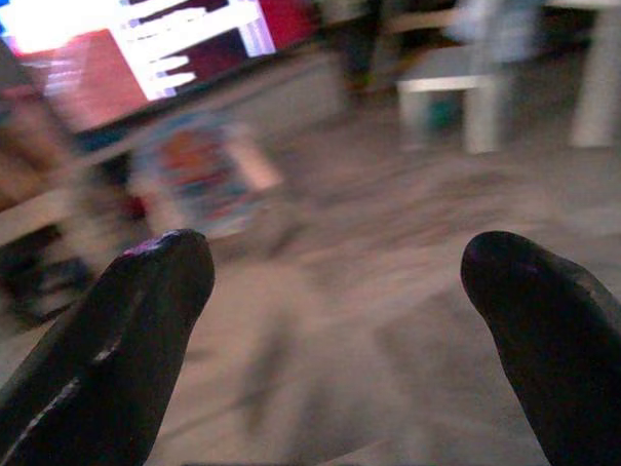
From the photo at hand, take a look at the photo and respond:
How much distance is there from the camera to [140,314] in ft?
0.22

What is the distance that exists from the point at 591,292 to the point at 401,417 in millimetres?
882

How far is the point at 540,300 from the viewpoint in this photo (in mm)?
75

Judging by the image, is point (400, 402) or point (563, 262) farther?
point (400, 402)

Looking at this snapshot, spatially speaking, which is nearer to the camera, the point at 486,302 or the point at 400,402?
the point at 486,302

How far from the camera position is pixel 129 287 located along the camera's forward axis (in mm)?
68

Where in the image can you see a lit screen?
(137, 35)

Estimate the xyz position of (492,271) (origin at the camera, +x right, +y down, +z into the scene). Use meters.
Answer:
(0.040, 0.008, 0.091)

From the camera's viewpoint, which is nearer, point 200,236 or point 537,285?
point 537,285

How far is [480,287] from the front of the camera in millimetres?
97

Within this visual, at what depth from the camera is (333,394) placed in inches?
36.18

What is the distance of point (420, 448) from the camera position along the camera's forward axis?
0.82m

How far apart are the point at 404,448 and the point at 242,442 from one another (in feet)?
1.11

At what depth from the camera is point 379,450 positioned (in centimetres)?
82.7

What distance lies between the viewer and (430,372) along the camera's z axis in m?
0.91

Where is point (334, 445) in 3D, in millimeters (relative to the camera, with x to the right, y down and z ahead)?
(47, 434, 847)

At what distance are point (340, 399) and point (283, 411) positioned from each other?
127 mm

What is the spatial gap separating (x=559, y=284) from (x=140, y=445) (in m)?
0.08
